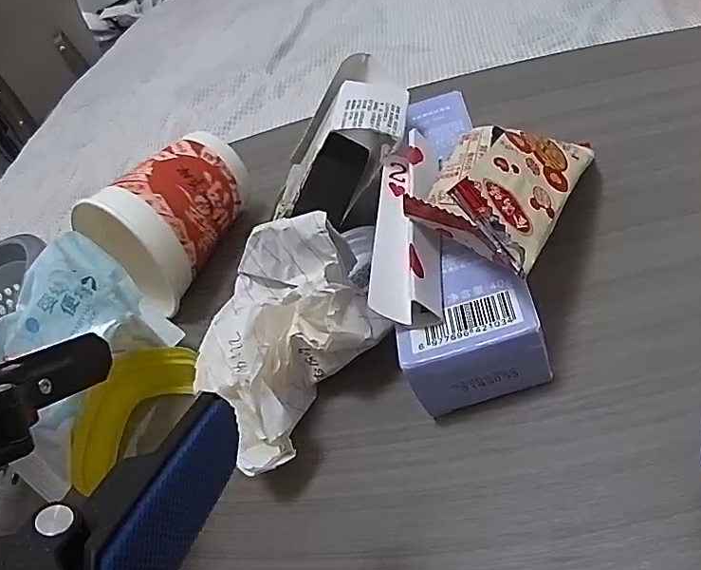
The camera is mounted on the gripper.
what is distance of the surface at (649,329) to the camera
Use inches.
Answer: Depth: 7.0 inches.
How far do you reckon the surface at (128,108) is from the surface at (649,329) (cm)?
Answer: About 86.6 centimetres.
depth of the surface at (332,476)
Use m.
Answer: Somewhere near 0.193 metres.
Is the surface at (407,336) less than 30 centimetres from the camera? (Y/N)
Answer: Y
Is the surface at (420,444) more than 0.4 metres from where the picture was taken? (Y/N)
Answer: N
